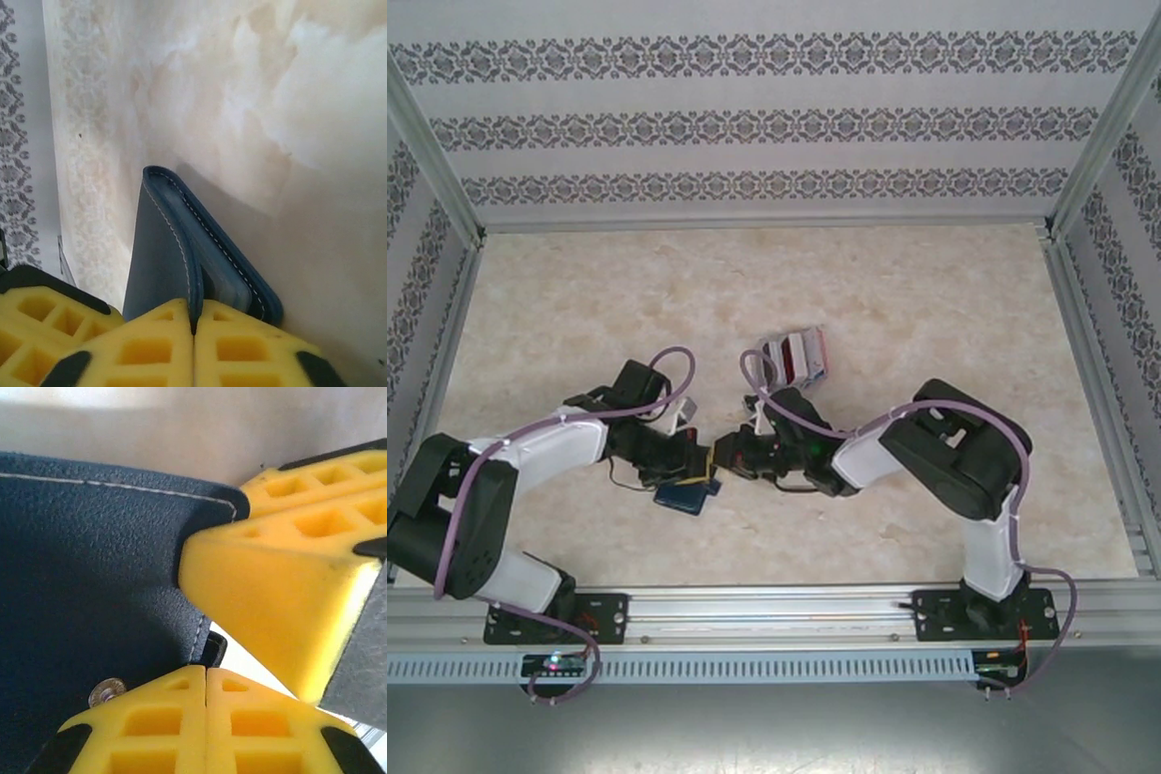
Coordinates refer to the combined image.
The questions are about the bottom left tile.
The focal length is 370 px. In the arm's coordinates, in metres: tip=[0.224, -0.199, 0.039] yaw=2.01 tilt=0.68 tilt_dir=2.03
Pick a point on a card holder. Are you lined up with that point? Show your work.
Card holder: at (50, 586)
Spot straight below the gripper: (190, 672)
Offset right in the picture ≈ -0.030 m
Offset up in the picture ≈ 0.036 m
Picture right, in the arm's axes = (cos(yaw), sin(yaw)) = (cos(2.01), sin(2.01)) = (-0.425, 0.905)
Picture up, in the arm's axes = (-sin(yaw), cos(yaw)) = (-0.905, -0.425)
Move = offset right · picture right + offset up · picture up = -0.030 · (-0.425, 0.905) + 0.036 · (-0.905, -0.425) = (-0.020, -0.042) m
Goal = tip + move = (0.224, -0.199) + (-0.020, -0.042) = (0.204, -0.241) m
Distance to move = √((-0.020)² + (-0.042)²) = 0.047 m
Lined up (within 0.02 m)? 0.047 ≥ 0.02, so no
